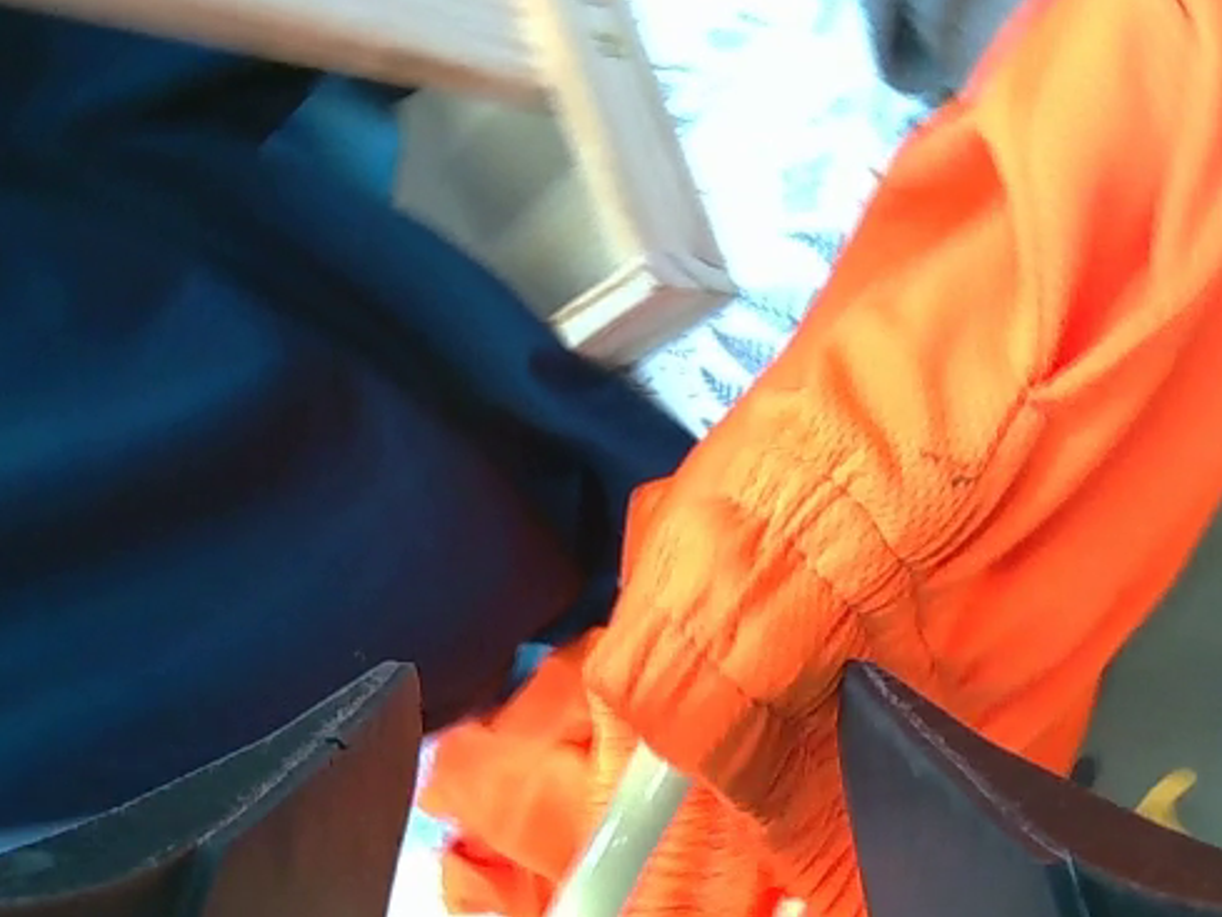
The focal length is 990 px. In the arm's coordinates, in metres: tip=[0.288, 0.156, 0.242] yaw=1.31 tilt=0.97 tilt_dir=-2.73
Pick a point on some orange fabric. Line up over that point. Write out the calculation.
Orange fabric: pixel (978, 465)
Spot straight below the gripper: (1113, 526)
Gap right in the picture ≈ 0.042 m (measured in the arm's xy plane; from this camera angle, the point appears left of the landing spot)
Gap up in the picture ≈ 0.034 m
Picture right, in the arm's axes = (cos(yaw), sin(yaw)) = (cos(1.31), sin(1.31)) = (0.258, 0.966)
Picture up, in the arm's axes = (-sin(yaw), cos(yaw)) = (-0.966, 0.258)
Move = gap right · picture right + gap up · picture up = 0.042 · (0.258, 0.966) + 0.034 · (-0.966, 0.258) = (-0.022, 0.049) m
Target = tip + move = (0.288, 0.156) + (-0.022, 0.049) = (0.266, 0.205) m
Length of the move = √((-0.022)² + 0.049²) = 0.054 m
Lined up to begin with (within 0.02 m)? 0.054 ≥ 0.02, so no
